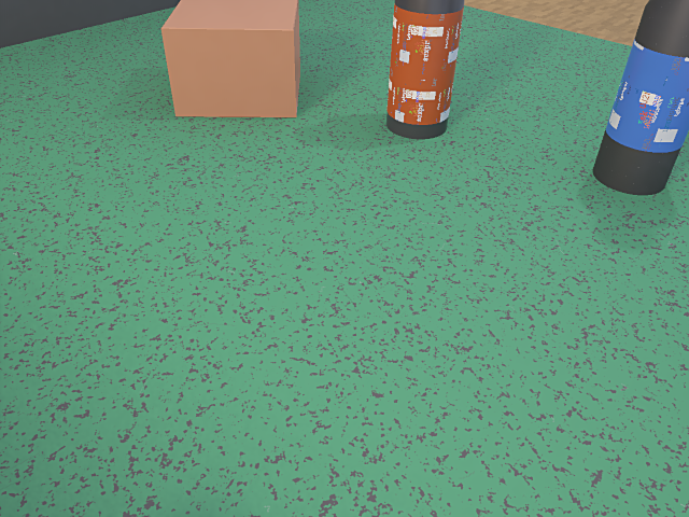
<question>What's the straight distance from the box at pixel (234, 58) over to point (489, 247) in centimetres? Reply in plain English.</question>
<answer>Roughly 30.3 cm in a straight line.</answer>
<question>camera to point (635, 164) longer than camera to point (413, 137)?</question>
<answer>no</answer>
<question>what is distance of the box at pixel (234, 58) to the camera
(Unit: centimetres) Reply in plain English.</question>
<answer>Somewhere near 55.6 cm.</answer>
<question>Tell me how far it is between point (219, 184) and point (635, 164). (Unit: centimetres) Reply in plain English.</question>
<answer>Best guess: 34.0 cm.</answer>
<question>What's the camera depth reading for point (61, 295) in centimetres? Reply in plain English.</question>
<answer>Looks like 38.2 cm.</answer>
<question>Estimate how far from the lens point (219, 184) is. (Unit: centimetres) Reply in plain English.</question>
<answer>About 49.3 cm from the camera.</answer>
